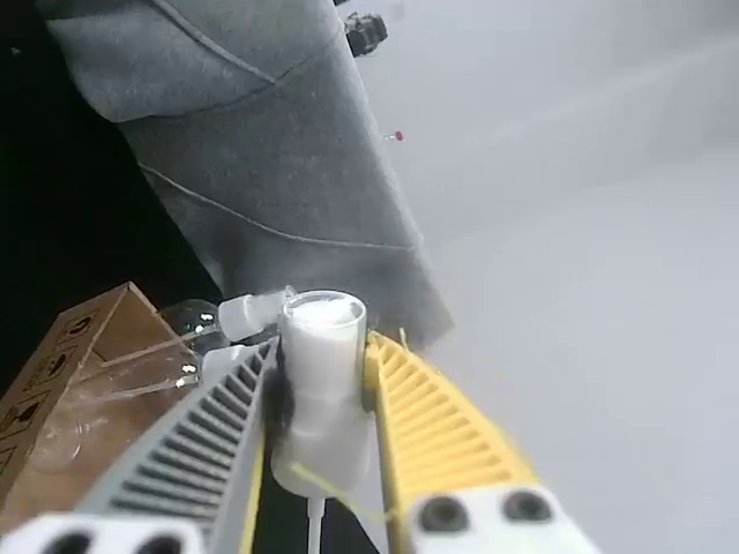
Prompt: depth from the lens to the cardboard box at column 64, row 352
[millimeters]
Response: 279 mm.

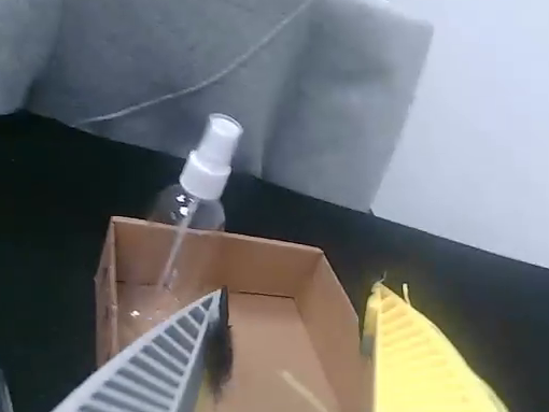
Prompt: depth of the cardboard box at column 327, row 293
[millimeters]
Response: 361 mm.

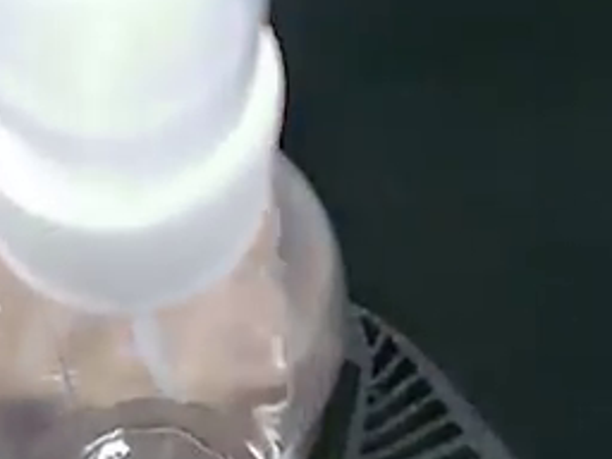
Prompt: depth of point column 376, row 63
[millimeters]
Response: 387 mm.

